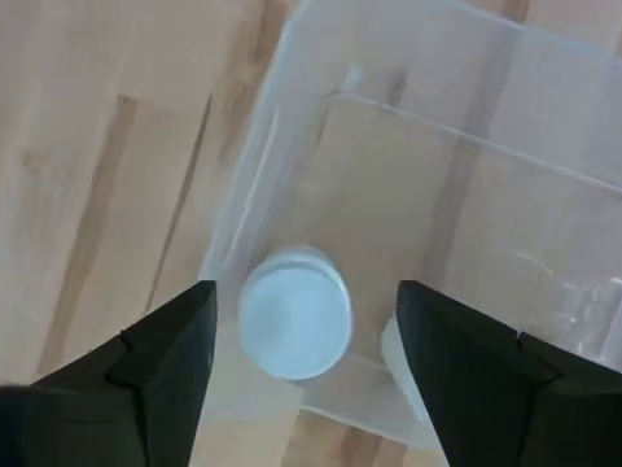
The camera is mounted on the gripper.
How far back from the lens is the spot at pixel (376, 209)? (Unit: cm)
21 cm.
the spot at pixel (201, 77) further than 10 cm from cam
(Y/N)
Y.
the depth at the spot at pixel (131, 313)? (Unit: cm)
20 cm.
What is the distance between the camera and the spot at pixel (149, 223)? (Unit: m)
0.20 m.
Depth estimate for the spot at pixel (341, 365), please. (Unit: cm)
21 cm.
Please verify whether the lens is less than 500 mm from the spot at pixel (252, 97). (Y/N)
Y.
